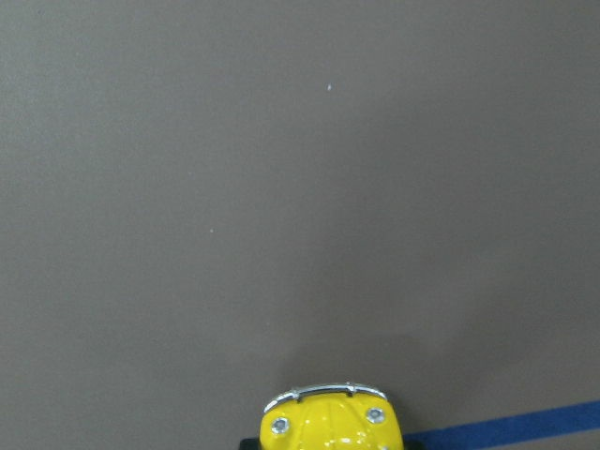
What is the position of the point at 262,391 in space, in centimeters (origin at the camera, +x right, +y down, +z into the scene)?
(-1.4, 6.4, 17.0)

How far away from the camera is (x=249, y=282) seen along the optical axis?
173 millimetres

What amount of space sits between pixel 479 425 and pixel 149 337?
0.133 m

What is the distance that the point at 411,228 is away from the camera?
172 millimetres

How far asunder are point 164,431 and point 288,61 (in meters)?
0.156

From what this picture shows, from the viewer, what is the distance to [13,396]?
0.172 meters

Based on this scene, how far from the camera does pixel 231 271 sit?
0.173 meters

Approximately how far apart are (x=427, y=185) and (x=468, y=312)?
0.172ft

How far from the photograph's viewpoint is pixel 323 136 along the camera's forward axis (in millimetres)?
176

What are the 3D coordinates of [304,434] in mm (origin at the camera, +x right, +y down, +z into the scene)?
(1, 64, 134)

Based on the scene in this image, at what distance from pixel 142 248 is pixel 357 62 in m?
0.115

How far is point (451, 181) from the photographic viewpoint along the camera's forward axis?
0.569 feet

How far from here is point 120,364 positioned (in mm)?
172

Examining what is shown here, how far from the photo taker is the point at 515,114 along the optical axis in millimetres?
174

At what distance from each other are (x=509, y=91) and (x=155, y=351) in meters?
0.175

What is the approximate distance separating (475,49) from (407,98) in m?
0.035

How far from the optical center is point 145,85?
0.179 meters

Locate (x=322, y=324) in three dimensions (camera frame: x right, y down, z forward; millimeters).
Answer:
(9, 38, 171)
